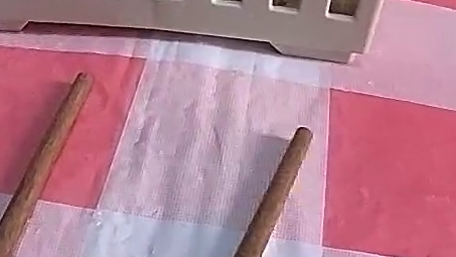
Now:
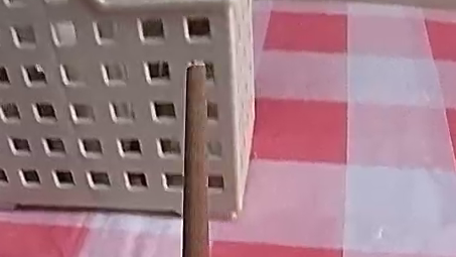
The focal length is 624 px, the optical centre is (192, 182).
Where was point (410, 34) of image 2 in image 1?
out of view
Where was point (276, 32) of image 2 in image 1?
out of view
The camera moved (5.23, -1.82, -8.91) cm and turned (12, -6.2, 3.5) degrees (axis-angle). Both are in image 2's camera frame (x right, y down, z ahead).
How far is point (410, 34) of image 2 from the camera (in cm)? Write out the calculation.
In image 1: out of view, so can't triangulate
Estimated depth ~ 40.6 cm
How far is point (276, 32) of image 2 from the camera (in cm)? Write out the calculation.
In image 1: out of view, so can't triangulate
Estimated depth ~ 41.9 cm
